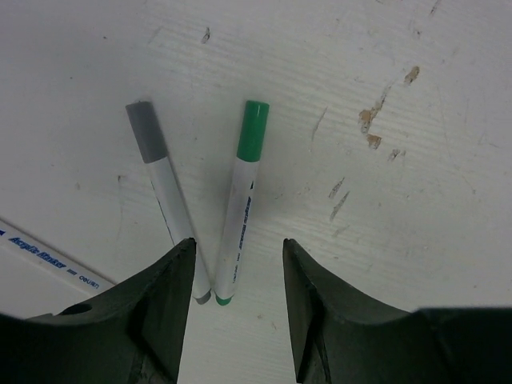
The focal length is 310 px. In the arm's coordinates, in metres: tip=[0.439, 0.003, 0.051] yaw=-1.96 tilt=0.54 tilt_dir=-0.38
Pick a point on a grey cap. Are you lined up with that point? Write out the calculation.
Grey cap: at (145, 124)
Going straight down, the gripper lands at: (246, 218)
Offset right in the image ≈ -0.051 m
Offset up in the image ≈ 0.054 m
Image right, in the arm's axes = (cos(yaw), sin(yaw)) = (cos(-1.96), sin(-1.96)) = (-0.379, -0.925)
Image up, in the arm's axes = (-sin(yaw), cos(yaw)) = (0.925, -0.379)
Move = offset right × image right + offset up × image up = -0.051 × (-0.379, -0.925) + 0.054 × (0.925, -0.379) = (0.069, 0.027) m
Goal = tip + move = (0.439, 0.003) + (0.069, 0.027) = (0.508, 0.030) m
Length of the move = √(0.069² + 0.027²) = 0.074 m
Lined up (within 0.02 m)? 0.074 ≥ 0.02, so no
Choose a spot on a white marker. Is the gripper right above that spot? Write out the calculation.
White marker: at (257, 111)
Going straight down, the gripper lands at: (246, 218)
Offset right in the image ≈ 0.005 m
Offset up in the image ≈ 0.061 m
Image right, in the arm's axes = (cos(yaw), sin(yaw)) = (cos(-1.96), sin(-1.96)) = (-0.379, -0.925)
Image up, in the arm's axes = (-sin(yaw), cos(yaw)) = (0.925, -0.379)
Move = offset right × image right + offset up × image up = 0.005 × (-0.379, -0.925) + 0.061 × (0.925, -0.379) = (0.055, -0.028) m
Goal = tip + move = (0.439, 0.003) + (0.055, -0.028) = (0.494, -0.025) m
Length of the move = √(0.055² + (-0.028)²) = 0.062 m
Lined up (within 0.02 m)? 0.062 ≥ 0.02, so no
